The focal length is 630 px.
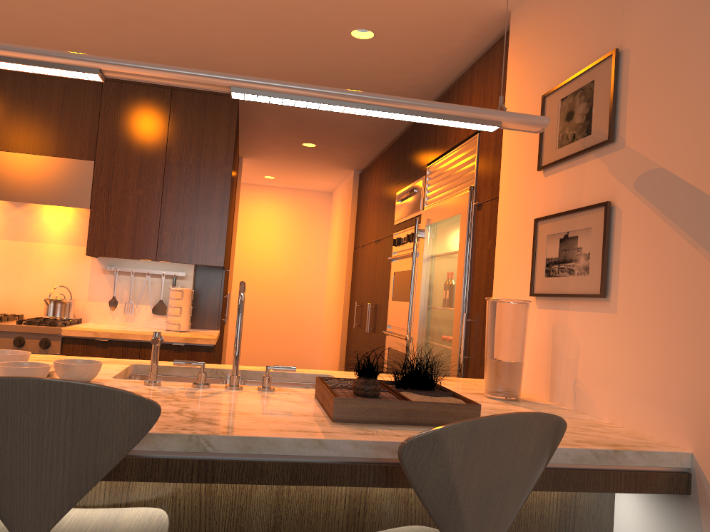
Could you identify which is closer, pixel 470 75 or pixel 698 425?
pixel 698 425

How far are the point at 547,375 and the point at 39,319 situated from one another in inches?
125

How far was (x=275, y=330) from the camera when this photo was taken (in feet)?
26.6

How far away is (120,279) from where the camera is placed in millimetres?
4445

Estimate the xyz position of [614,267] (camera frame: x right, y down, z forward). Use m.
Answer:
(0.79, 0.00, 1.92)

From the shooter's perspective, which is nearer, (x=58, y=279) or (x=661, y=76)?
(x=661, y=76)

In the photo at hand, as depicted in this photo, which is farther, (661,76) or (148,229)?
(148,229)

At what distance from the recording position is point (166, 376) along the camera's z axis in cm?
242

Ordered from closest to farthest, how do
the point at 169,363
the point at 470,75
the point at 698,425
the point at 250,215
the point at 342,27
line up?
1. the point at 698,425
2. the point at 169,363
3. the point at 342,27
4. the point at 470,75
5. the point at 250,215

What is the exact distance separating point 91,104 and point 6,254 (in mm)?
1192

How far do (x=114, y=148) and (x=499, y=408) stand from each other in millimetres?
3236

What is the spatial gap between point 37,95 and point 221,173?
1.26 meters

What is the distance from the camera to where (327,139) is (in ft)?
18.1

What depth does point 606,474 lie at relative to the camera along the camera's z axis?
149 centimetres

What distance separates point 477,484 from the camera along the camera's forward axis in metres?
1.09

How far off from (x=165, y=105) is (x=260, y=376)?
2491 mm

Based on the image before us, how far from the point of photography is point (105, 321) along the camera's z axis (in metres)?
4.41

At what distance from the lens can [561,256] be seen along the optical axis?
2.22 m

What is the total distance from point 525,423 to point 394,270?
3.66m

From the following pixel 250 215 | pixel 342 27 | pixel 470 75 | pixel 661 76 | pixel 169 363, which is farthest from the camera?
pixel 250 215

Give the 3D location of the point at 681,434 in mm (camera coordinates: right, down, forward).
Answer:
(815, 421, 1579)

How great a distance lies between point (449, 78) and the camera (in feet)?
12.5

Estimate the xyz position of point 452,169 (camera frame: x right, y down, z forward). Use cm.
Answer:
(57, -56, 366)
